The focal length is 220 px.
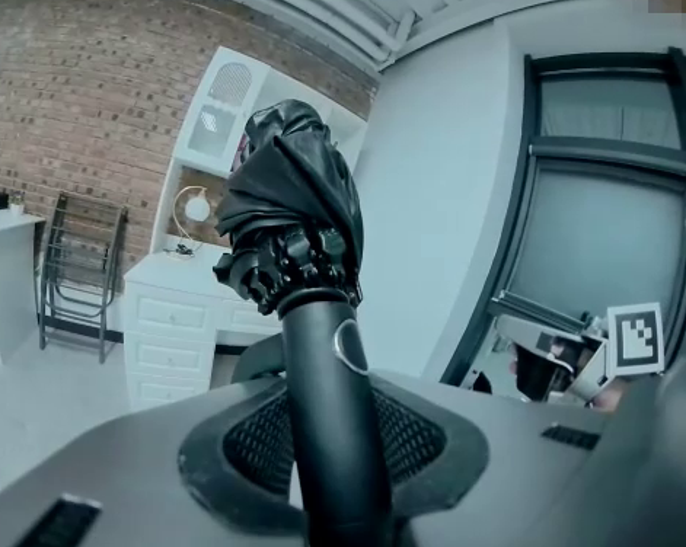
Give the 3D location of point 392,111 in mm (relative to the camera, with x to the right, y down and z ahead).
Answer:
(378, -1172, 1352)

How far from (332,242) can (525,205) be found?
1217 millimetres

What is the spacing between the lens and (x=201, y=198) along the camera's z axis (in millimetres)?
1017

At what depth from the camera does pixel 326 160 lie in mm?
102

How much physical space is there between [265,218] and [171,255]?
1.254 meters

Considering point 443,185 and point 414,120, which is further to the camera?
point 414,120

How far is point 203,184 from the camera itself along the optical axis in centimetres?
116.0

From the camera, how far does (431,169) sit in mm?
1039

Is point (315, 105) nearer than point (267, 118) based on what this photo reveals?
No

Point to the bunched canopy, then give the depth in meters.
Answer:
(292, 213), 0.098 meters

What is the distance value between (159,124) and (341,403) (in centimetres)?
164.7

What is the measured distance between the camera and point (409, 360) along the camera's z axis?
0.972 metres

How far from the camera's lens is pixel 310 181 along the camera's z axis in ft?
0.319

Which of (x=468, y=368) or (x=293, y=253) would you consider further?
(x=468, y=368)

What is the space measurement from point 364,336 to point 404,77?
1871 mm

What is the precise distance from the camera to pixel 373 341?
117.1 centimetres

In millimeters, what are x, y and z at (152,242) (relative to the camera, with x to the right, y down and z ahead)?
(-955, -147, 872)

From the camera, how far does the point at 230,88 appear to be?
813 millimetres
